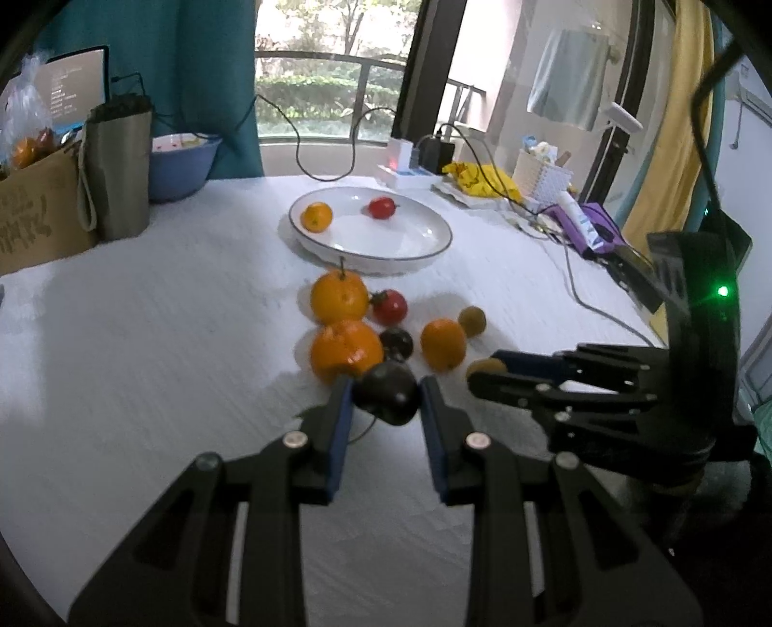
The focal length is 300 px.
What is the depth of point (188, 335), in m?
0.18
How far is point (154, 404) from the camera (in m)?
0.13
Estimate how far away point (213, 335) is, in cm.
18.5
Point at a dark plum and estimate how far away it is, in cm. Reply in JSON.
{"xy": [386, 399], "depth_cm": 10.9}
